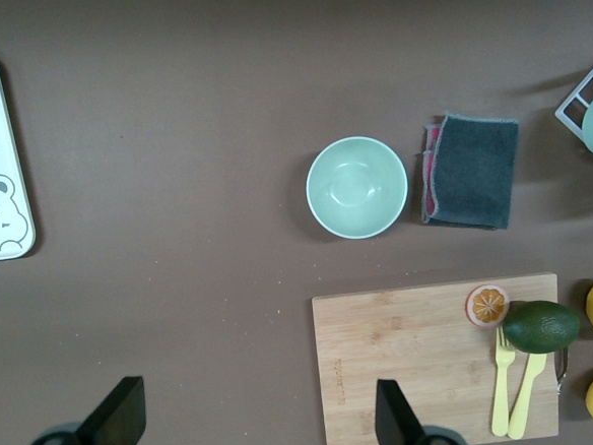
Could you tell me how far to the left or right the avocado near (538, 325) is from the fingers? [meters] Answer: 0.313 m to the right or so.
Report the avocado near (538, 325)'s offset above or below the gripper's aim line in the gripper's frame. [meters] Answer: Shift 0.071 m down.
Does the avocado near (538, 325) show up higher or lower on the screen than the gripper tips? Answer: The avocado near (538, 325) is higher in the image.
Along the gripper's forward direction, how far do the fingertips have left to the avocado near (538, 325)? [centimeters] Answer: The avocado near (538, 325) is 29.5 cm ahead.
